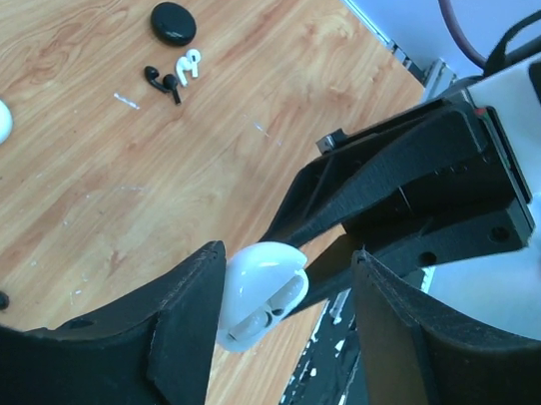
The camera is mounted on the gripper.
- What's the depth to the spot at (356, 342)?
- around 43.3 centimetres
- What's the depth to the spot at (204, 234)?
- around 38.8 centimetres
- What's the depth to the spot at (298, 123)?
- around 48.6 centimetres
